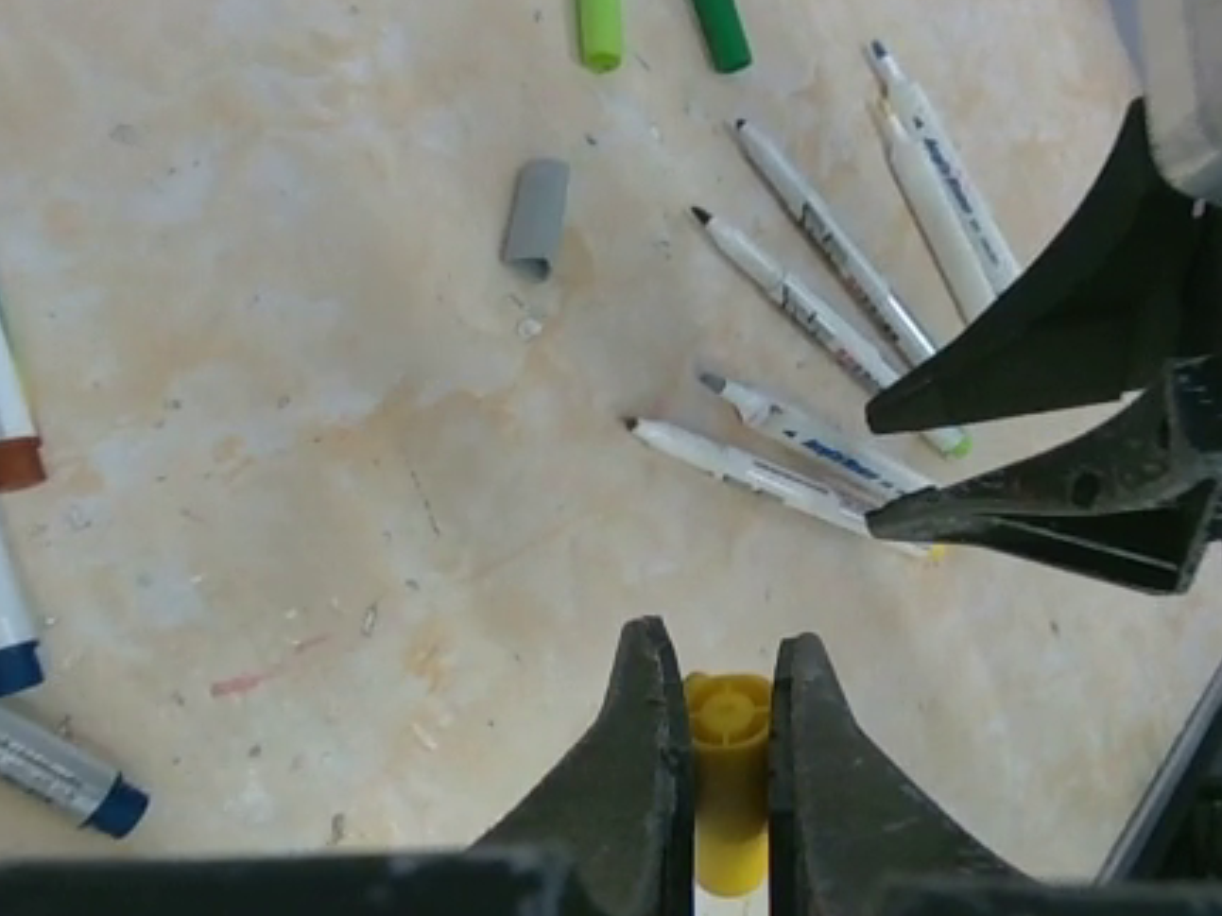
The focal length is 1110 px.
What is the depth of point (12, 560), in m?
0.191
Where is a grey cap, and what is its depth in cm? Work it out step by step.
Location: (537, 214)
Edges: (524, 277), (547, 161)
Span in the image = √((547 − 524)² + (277 − 161)²) = 118 px
True span ≈ 3.1 cm
Distance from the camera = focal length × true span / span in the image = 1110 × 3.1 / 118 = 29.2 cm
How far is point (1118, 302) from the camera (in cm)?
24.4
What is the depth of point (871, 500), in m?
0.361
